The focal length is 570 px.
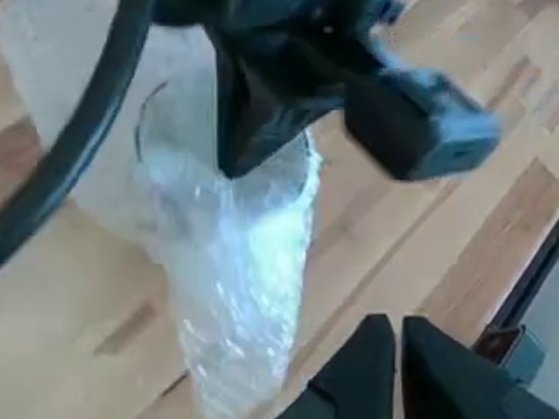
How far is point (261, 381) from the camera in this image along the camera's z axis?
32.4 centimetres

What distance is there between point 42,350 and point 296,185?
0.542 feet

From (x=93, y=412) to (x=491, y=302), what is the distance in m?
0.287

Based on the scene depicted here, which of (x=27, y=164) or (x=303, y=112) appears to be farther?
(x=27, y=164)

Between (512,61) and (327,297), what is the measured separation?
31.6 cm

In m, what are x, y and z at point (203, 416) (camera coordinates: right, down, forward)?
(-0.043, 0.120, 0.329)

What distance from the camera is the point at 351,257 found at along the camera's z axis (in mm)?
398

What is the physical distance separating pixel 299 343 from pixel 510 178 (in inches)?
9.66

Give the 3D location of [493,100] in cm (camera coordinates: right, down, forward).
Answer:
(19.5, -10.0, 50.2)

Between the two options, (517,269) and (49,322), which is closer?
(49,322)

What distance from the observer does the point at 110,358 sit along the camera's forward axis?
32.7cm

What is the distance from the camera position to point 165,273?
1.164 feet

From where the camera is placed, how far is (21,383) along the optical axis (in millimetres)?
310

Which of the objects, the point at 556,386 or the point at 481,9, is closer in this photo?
the point at 481,9

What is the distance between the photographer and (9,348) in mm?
315

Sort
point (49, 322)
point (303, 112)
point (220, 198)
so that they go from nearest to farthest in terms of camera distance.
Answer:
point (303, 112) < point (220, 198) < point (49, 322)

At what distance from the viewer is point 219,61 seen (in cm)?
24.6

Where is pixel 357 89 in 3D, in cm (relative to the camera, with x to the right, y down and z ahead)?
(2.6, -3.9, 18.8)

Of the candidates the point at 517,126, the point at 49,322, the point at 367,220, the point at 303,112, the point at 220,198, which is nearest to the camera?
the point at 303,112

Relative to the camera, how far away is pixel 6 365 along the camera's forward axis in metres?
0.311

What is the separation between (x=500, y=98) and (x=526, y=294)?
18.5 centimetres

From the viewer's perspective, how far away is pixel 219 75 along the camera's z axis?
0.250 m

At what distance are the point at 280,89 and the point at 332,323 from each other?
19.9cm
